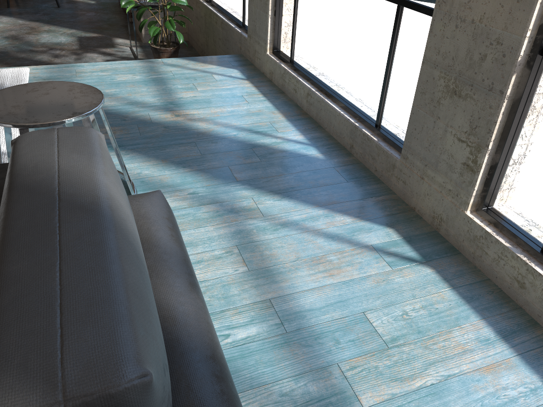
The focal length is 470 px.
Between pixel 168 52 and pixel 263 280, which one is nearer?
pixel 263 280

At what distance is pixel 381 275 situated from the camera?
5.86 ft

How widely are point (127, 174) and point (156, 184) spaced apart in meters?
0.14

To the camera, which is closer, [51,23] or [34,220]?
[34,220]

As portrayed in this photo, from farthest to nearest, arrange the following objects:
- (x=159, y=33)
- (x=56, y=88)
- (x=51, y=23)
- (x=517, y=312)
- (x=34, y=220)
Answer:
(x=51, y=23)
(x=159, y=33)
(x=56, y=88)
(x=517, y=312)
(x=34, y=220)

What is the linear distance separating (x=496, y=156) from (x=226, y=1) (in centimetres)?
357

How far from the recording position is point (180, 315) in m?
1.06

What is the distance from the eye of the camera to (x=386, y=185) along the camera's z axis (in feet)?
7.71

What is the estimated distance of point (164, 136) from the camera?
8.82 feet

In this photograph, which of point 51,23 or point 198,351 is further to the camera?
point 51,23

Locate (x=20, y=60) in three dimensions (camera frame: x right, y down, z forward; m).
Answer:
(-2.71, -1.55, 5.09)

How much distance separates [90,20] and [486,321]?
269 inches

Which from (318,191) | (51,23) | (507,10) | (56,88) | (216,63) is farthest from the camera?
(51,23)

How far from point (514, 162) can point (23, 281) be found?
1615mm

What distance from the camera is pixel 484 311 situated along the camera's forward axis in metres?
1.65

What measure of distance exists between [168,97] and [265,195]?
1.37 meters

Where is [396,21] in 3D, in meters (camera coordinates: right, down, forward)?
(0.58, -0.84, 2.17)

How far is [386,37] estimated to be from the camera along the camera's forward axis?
7.49 feet

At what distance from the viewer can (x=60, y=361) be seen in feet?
1.91

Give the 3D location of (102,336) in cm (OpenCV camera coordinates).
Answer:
(-22, 18, 62)

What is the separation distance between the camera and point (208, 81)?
350cm

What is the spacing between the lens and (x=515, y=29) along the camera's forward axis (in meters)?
1.52

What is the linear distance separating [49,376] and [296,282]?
122cm
